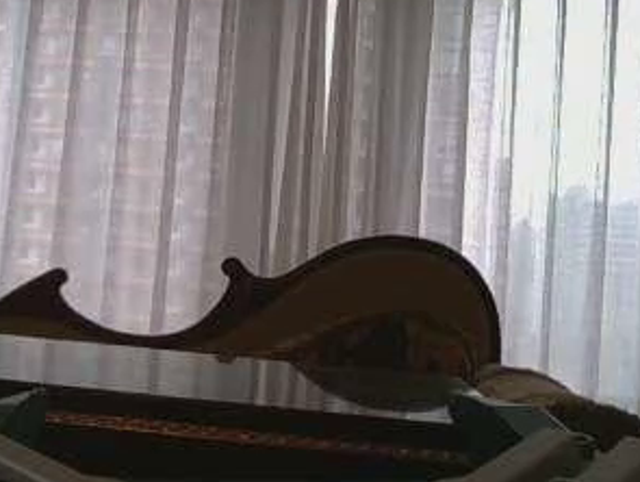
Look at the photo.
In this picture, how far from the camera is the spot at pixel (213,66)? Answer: 3.213 metres
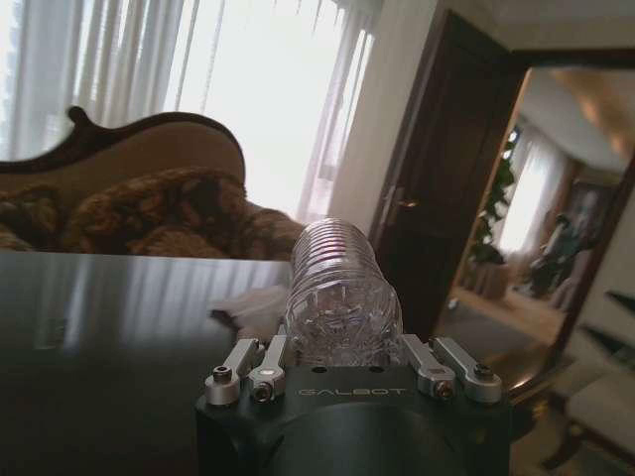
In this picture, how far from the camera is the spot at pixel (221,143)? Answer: 1.886 metres
